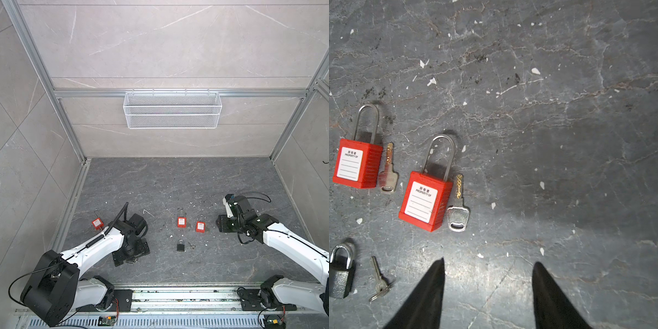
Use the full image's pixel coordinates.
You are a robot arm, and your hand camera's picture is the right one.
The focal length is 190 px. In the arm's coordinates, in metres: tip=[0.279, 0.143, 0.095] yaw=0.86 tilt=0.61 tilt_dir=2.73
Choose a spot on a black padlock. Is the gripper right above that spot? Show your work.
Black padlock: pixel (336, 278)
Where the gripper would land: (504, 230)
Error right in the picture: about -0.179 m
Error up in the picture: about -0.051 m
Picture right, in the arm's axes = (cos(yaw), sin(yaw)) = (cos(0.86), sin(0.86)) = (0.652, 0.758)
Picture up, in the arm's axes = (-sin(yaw), cos(yaw)) = (-0.758, 0.652)
Move = error right * picture right + error up * picture up = -0.179 * (0.652, 0.758) + (-0.051) * (-0.758, 0.652) = (-0.078, -0.169) m
New position = tip + move = (0.279, 0.143) + (-0.078, -0.169) = (0.201, -0.026) m
Distance to move = sqrt((-0.078)^2 + (-0.169)^2) = 0.186 m
Lined up (within 0.02 m)? 0.186 >= 0.02, so no
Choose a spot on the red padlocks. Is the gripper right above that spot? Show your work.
Red padlocks: pixel (357, 163)
Where the gripper would land: (504, 230)
Error right in the picture: about -0.150 m
Error up in the picture: about 0.062 m
Picture right, in the arm's axes = (cos(yaw), sin(yaw)) = (cos(0.86), sin(0.86)) = (0.652, 0.758)
Picture up, in the arm's axes = (-sin(yaw), cos(yaw)) = (-0.758, 0.652)
Move = error right * picture right + error up * picture up = -0.150 * (0.652, 0.758) + 0.062 * (-0.758, 0.652) = (-0.145, -0.073) m
New position = tip + move = (0.279, 0.143) + (-0.145, -0.073) = (0.134, 0.070) m
Distance to move = sqrt((-0.145)^2 + (-0.073)^2) = 0.162 m
Lined up (within 0.02 m)? 0.162 >= 0.02, so no
